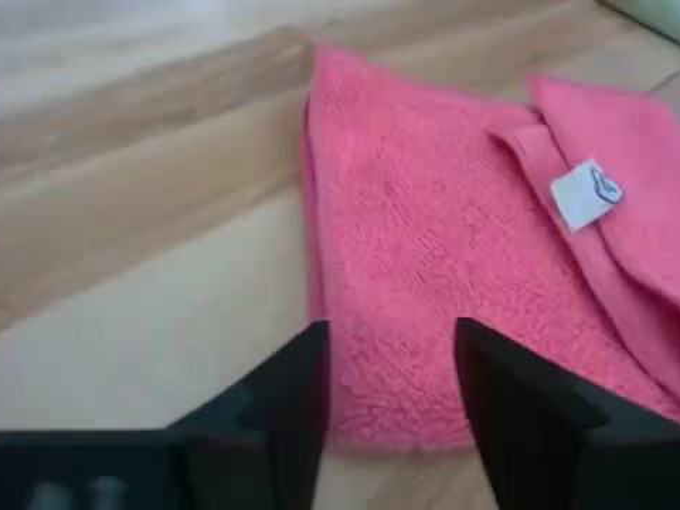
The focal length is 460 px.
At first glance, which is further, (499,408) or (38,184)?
(38,184)

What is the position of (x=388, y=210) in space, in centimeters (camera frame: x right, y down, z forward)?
(1.7, -1.6, 16.2)

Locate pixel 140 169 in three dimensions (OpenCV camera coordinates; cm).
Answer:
(-6.6, -2.8, 15.2)

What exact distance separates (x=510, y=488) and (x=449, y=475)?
0.165 ft

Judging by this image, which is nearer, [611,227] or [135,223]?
[135,223]

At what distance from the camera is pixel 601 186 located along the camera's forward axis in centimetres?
18.2

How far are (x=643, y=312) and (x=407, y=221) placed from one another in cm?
9.1

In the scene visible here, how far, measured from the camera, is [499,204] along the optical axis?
0.18 metres

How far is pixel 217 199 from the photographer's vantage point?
15.3cm

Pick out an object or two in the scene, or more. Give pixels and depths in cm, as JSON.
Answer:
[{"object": "small white tag", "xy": [587, 194], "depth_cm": 18.0}]

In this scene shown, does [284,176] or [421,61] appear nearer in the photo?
[284,176]

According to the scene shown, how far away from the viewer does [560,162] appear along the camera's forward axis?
0.639 ft

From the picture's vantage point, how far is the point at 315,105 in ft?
0.59

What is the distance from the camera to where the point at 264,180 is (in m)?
0.16

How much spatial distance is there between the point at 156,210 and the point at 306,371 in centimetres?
9.3

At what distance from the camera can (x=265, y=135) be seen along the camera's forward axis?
175 millimetres

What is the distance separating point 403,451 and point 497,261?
2.99 inches

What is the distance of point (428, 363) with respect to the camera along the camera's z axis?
132 millimetres
